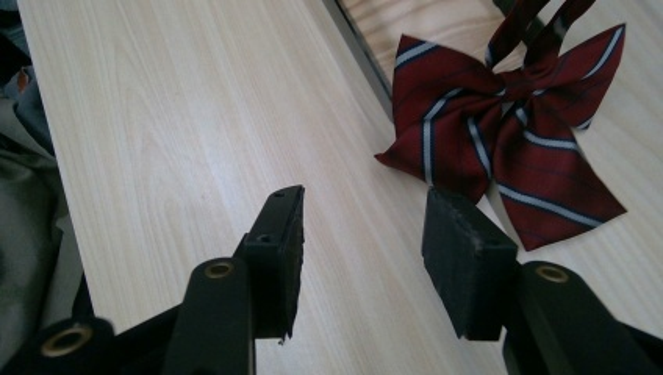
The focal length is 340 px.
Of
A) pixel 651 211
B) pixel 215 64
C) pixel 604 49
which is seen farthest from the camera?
pixel 215 64

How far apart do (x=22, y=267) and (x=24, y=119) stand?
0.437 feet

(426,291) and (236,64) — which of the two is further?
(236,64)

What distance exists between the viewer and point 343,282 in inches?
8.20

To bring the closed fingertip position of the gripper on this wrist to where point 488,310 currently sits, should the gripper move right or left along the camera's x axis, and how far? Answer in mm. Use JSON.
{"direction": "right", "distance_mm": 24}

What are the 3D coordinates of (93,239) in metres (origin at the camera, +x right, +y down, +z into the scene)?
(-0.164, 0.036, 0.232)

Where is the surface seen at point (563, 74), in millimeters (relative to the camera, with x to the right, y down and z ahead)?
(125, -61, 181)

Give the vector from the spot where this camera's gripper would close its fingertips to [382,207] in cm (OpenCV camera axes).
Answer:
(2.4, 0.6, 10.3)

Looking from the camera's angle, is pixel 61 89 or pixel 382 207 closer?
pixel 382 207

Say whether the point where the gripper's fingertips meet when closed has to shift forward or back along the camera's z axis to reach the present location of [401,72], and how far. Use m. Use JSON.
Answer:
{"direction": "forward", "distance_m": 0.060}

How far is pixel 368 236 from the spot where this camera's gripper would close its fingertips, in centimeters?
10.4

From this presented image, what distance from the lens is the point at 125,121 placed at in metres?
0.248

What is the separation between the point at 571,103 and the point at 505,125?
0.041 meters

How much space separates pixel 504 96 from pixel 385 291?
0.128m

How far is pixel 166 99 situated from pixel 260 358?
0.624 feet

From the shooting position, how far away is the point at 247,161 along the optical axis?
23.0 centimetres

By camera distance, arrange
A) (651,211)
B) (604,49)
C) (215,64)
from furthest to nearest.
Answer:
(215,64), (651,211), (604,49)

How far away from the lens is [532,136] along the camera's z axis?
0.203 meters

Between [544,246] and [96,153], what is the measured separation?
0.304 metres

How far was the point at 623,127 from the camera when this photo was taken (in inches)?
8.20

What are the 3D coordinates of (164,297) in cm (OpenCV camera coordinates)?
(-10.7, 7.1, 21.8)

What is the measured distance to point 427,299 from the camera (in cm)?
20.1

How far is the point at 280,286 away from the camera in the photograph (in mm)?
71

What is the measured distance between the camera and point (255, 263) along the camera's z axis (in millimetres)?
71

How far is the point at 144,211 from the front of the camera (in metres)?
0.232

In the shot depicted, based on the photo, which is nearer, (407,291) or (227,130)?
(407,291)

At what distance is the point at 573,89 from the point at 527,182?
0.056 m
